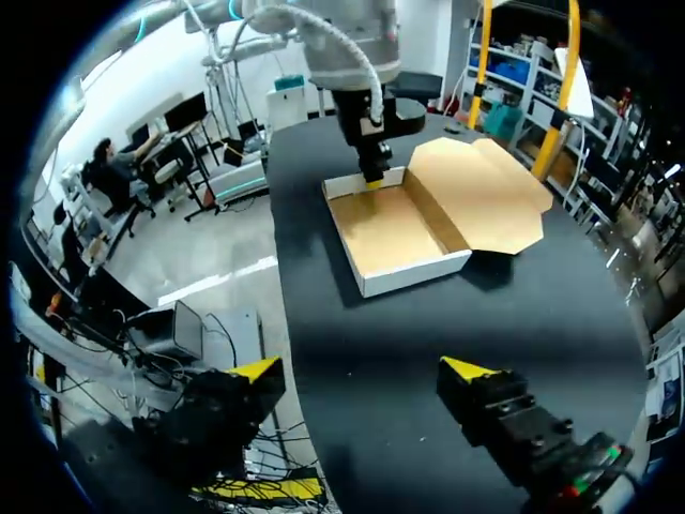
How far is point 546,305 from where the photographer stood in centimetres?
25.2

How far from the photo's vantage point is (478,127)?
2050 mm

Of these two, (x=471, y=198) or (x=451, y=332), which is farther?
(x=471, y=198)

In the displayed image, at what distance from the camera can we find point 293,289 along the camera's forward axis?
0.274m

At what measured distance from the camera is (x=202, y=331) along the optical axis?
2.930ft

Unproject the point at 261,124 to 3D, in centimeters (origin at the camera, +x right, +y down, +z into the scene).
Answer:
(-131.0, -204.0, 234.4)

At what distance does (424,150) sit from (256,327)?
3.078ft

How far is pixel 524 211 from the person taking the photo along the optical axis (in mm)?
246

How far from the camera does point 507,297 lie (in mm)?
263

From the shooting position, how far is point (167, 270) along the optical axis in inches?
48.18

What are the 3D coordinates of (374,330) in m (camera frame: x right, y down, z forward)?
(0.018, 0.062, 0.244)

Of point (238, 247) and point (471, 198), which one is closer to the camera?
point (471, 198)

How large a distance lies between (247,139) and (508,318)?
2165 millimetres

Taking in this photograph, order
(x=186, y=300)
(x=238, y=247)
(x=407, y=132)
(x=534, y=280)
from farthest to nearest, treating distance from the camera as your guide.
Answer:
(x=238, y=247), (x=186, y=300), (x=534, y=280), (x=407, y=132)

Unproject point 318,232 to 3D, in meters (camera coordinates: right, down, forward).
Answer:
(-0.058, -0.062, 0.324)

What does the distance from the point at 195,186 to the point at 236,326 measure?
189.3 centimetres

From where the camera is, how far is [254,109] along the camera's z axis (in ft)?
6.784

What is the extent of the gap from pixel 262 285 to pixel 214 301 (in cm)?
31.8

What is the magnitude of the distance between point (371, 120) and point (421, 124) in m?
0.085

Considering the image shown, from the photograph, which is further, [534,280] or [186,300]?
[186,300]

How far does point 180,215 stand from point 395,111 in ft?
7.319

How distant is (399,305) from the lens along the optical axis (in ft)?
0.855

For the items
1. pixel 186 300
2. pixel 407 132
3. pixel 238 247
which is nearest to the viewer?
pixel 407 132
